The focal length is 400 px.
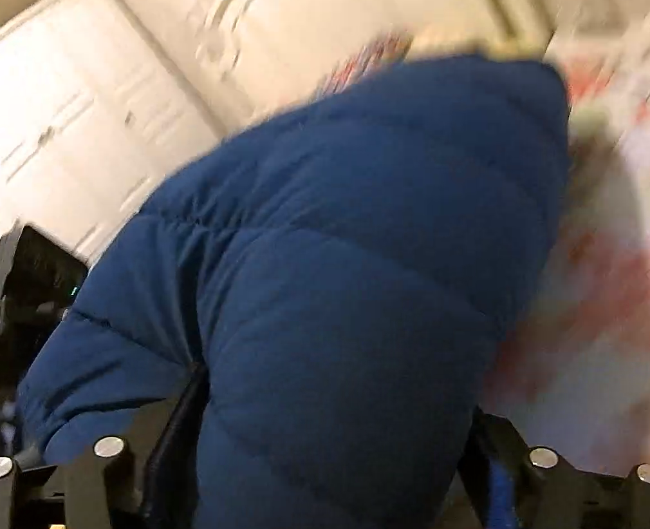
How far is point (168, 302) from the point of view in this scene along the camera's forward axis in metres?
0.110

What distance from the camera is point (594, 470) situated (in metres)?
0.094

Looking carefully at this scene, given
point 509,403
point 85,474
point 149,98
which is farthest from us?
point 149,98

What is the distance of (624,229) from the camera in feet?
0.516

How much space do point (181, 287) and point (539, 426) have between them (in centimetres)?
12.9

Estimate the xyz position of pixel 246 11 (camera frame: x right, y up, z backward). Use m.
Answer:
(-0.313, 1.046, -1.379)

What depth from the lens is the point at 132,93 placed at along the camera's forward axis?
1918 mm

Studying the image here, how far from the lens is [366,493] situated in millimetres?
67

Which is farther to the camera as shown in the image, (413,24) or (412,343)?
(413,24)

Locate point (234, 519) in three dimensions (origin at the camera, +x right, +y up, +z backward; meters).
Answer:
(-0.017, -0.050, -0.065)

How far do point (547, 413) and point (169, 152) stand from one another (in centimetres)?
233.2

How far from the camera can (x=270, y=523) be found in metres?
0.063

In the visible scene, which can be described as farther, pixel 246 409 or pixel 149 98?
pixel 149 98

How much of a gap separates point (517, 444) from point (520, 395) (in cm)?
6.6

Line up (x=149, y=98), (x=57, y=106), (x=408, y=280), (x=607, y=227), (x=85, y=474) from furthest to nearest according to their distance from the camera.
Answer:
(x=149, y=98) → (x=57, y=106) → (x=607, y=227) → (x=408, y=280) → (x=85, y=474)

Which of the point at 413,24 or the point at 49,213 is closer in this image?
the point at 413,24

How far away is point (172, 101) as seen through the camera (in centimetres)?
208.0

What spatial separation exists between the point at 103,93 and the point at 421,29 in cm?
172.0

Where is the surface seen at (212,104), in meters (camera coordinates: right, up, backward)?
(-0.646, 0.937, -2.113)

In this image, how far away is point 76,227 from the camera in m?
1.844

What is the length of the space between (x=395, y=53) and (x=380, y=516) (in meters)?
1.114

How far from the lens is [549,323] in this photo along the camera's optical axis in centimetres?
14.8
